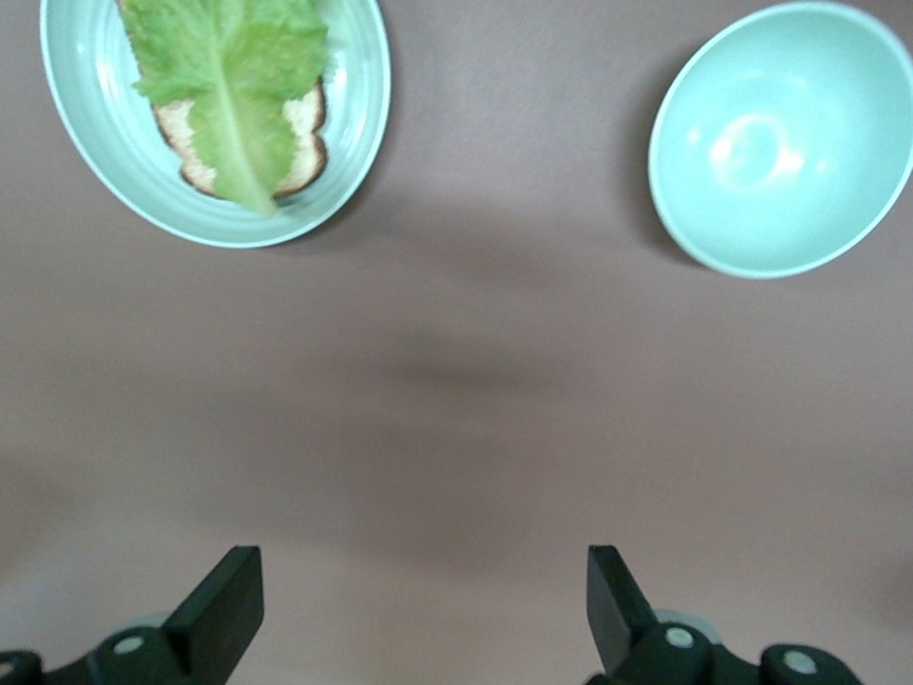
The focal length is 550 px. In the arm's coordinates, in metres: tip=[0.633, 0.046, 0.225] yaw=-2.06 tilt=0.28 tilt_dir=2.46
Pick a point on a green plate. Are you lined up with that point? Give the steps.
Green plate: pixel (90, 64)
Where the gripper would land: (463, 320)
Offset right in the picture ≈ -0.217 m
Offset up in the picture ≈ 0.163 m
Picture right, in the arm's axes = (cos(yaw), sin(yaw)) = (cos(-2.06), sin(-2.06)) = (-0.470, -0.883)
Picture up, in the arm's axes = (-sin(yaw), cos(yaw)) = (0.883, -0.470)
Move = offset right × picture right + offset up × picture up = -0.217 × (-0.470, -0.883) + 0.163 × (0.883, -0.470) = (0.246, 0.115) m
Target = tip + move = (0.633, 0.046) + (0.246, 0.115) = (0.879, 0.161) m
Length of the move = √(0.246² + 0.115²) = 0.272 m
Lined up (within 0.02 m)? 0.272 ≥ 0.02, so no
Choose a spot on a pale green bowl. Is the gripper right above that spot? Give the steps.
Pale green bowl: pixel (781, 143)
Where the gripper would land: (463, 320)
Offset right in the picture ≈ 0.189 m
Offset up in the picture ≈ 0.112 m
Picture right, in the arm's axes = (cos(yaw), sin(yaw)) = (cos(-2.06), sin(-2.06)) = (-0.470, -0.883)
Picture up, in the arm's axes = (-sin(yaw), cos(yaw)) = (0.883, -0.470)
Move = offset right × picture right + offset up × picture up = 0.189 × (-0.470, -0.883) + 0.112 × (0.883, -0.470) = (0.010, -0.220) m
Target = tip + move = (0.633, 0.046) + (0.010, -0.220) = (0.643, -0.174) m
Length of the move = √(0.010² + (-0.220)²) = 0.220 m
Lined up (within 0.02 m)? 0.220 ≥ 0.02, so no
